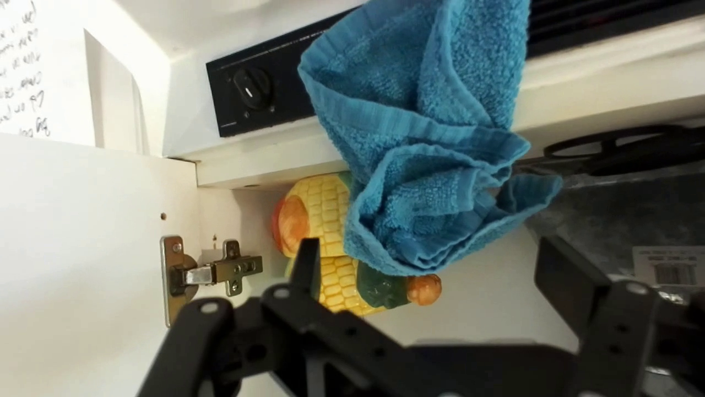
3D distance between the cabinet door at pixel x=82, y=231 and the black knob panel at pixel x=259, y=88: 14cm
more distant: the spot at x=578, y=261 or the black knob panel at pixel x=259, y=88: the black knob panel at pixel x=259, y=88
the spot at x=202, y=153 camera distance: 31cm
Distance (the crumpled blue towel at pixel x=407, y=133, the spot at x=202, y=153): 18cm
